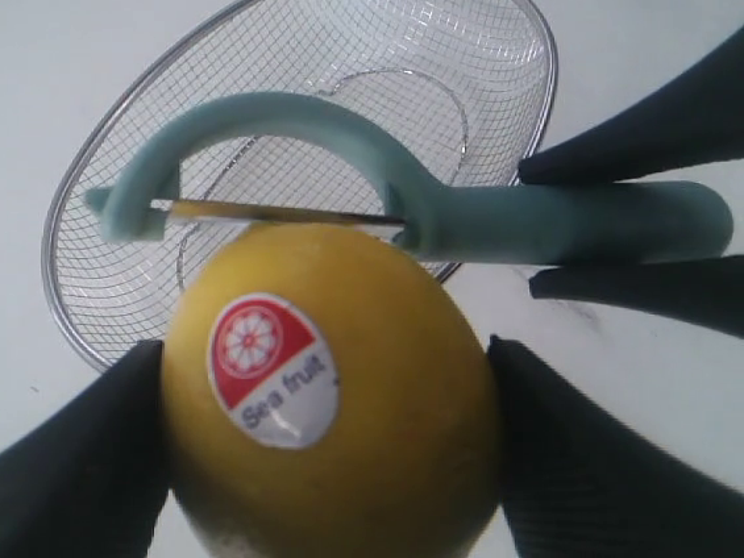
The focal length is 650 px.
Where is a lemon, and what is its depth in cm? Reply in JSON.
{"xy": [323, 386], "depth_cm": 9.3}
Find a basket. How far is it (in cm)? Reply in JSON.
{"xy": [532, 30], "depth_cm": 36.8}
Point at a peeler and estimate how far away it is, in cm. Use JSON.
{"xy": [558, 221], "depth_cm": 13.2}
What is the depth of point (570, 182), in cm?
13.4
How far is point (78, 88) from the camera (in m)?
0.487
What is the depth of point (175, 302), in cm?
37.2
